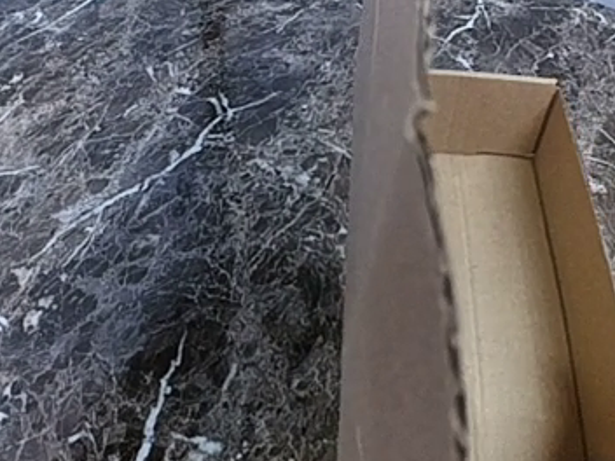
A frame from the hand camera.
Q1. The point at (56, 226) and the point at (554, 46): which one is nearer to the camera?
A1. point at (56, 226)

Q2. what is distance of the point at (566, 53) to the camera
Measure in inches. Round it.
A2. 21

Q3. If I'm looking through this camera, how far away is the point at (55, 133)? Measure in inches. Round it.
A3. 17

